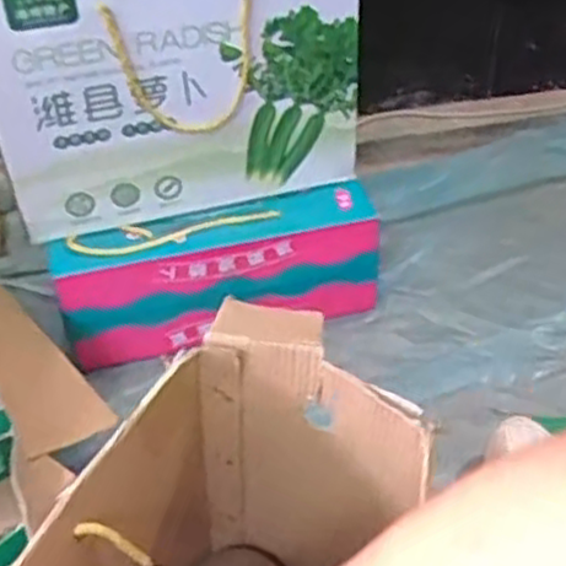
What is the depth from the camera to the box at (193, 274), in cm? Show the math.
Edge pixels: (59, 308), (380, 243)
Actual size across the line of sight ≈ 35.3 cm
Size in pixels = √((380 − 59)² + (308 − 243)²) = 328 px
Focal length ≈ 870 px
Depth = focal length × actual size ÷ size in pixels = 870 × 35.3 ÷ 328 = 93.6 cm
